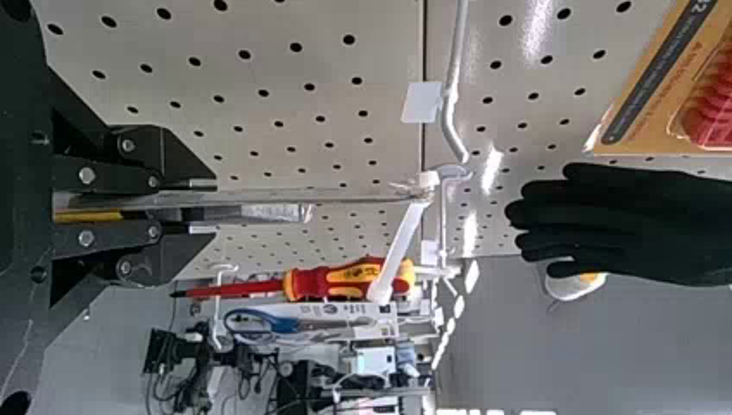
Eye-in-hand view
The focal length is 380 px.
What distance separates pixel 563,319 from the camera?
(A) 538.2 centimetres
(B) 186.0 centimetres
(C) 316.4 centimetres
(C)
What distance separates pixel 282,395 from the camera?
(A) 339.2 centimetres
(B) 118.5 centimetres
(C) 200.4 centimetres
(A)
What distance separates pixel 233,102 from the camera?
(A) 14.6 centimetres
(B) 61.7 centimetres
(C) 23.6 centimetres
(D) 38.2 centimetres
(C)
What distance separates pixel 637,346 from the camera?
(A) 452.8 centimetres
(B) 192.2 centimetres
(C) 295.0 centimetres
(C)
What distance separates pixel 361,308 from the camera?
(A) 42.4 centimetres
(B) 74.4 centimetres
(A)
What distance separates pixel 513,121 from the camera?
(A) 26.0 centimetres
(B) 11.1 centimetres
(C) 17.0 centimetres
(A)
